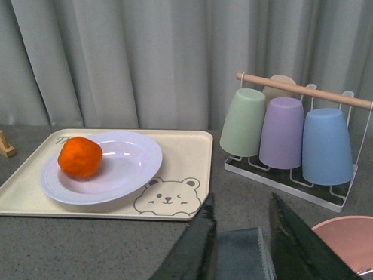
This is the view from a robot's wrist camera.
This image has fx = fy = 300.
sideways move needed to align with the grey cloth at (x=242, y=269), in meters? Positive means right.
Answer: +0.034
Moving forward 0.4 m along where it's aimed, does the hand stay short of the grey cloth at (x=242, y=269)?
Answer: No.
